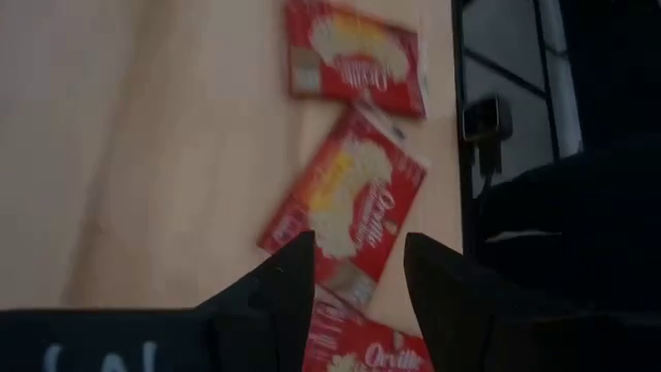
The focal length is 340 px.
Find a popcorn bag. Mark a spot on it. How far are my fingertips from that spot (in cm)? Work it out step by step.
Where the fingertips would meet: at (363, 247), depth ≈ 11.0 cm
Popcorn bag: at (349, 197), depth ≈ 29.1 cm
Forward = object depth − fingertip depth = 29.1 − 11.0 = 18.1 cm
Right of the fingertips ≈ 0.5 cm
Down from the fingertips ≈ -1.2 cm
Total distance = √(forward² + right² + down²) = √(18.1² + 0.5² + (-1.2)²) = 18.1 cm
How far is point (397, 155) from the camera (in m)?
0.33
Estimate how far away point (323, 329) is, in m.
0.25
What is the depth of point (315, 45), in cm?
30.8
